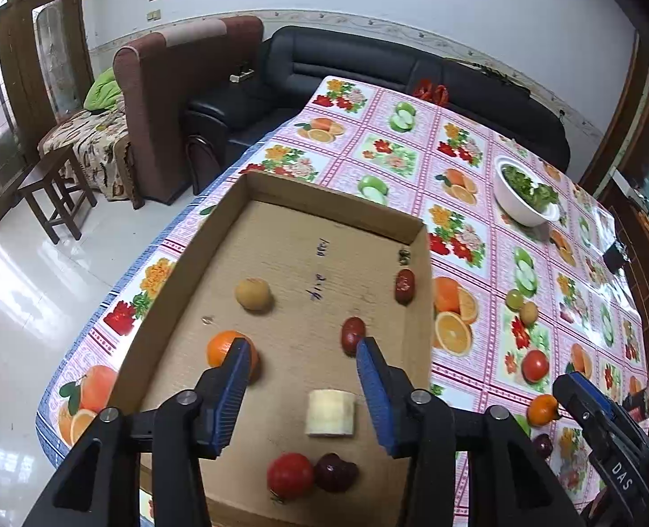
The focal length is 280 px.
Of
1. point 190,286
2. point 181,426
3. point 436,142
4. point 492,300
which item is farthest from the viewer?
point 436,142

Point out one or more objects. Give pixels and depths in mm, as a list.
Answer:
- cardboard tray (209, 266): 243 mm
- black sofa (361, 68): 1176 mm
- tomato (291, 469): 133 mm
- tan round fruit (251, 294): 213 mm
- brown armchair (160, 113): 950 mm
- dark plum (335, 471): 141 mm

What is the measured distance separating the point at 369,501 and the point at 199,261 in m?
0.246

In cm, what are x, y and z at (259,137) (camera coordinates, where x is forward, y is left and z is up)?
(110.0, 27.7, 55.6)

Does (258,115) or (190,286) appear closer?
(190,286)

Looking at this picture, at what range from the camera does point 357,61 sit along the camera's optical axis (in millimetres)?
1158

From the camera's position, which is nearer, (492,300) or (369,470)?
(369,470)

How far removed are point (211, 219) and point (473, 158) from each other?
0.465 meters

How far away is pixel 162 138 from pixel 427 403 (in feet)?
4.644

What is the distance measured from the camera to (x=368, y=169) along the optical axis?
379 millimetres

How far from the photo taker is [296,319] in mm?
226

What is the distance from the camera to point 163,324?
0.187 metres

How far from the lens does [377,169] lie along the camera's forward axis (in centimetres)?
38.3

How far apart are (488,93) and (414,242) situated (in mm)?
1397

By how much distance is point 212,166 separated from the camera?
123.5cm

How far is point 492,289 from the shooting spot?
0.288 m

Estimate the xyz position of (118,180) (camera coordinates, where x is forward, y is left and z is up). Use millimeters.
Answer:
(1210, 1165, 492)

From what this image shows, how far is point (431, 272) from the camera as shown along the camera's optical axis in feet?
0.781
